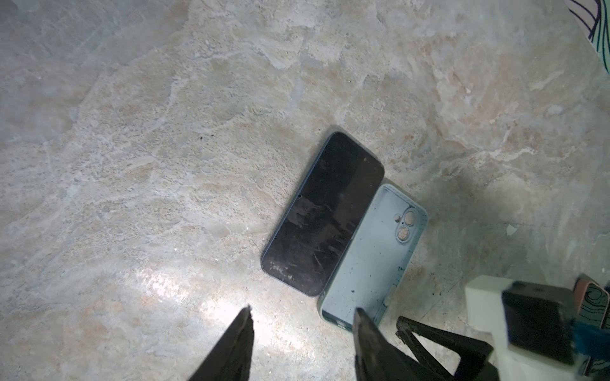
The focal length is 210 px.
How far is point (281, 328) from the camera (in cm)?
21.3
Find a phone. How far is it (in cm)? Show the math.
Pixel: (327, 208)
Edges: (286, 283), (361, 146)
Apparent span = √((361 − 286)² + (283 − 146)²) = 156 px
Real span ≈ 14.7 cm
Depth = focal length × real span ÷ apparent span = 210 × 14.7 ÷ 156 = 19.8 cm
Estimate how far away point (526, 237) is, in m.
0.307
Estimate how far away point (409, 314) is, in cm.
25.6
